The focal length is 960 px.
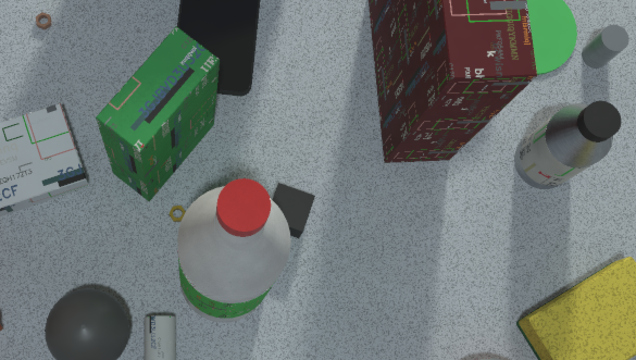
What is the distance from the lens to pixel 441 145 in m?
0.815

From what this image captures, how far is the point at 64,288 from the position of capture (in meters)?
0.799

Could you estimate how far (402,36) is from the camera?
0.771 meters

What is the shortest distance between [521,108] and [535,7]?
0.331 feet

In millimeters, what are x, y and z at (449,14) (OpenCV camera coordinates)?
(89, -112, 655)

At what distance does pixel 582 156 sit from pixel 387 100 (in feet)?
0.552

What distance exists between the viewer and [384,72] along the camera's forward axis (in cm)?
84.3

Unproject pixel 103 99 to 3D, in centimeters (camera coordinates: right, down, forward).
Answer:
(-19.0, -7.1, 84.2)

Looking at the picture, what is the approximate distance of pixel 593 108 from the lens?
75.7 centimetres

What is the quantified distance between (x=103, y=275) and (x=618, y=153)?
18.73 inches

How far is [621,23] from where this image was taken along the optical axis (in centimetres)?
92.5

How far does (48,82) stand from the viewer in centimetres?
83.9

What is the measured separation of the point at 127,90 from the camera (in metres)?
0.674

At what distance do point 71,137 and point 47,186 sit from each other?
46 millimetres

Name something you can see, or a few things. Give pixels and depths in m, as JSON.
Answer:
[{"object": "box", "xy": [26, 160], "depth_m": 0.791}, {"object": "sponge", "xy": [596, 325], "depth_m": 0.815}, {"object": "cube", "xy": [294, 207], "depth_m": 0.808}, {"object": "cylinder", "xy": [605, 46], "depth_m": 0.868}]
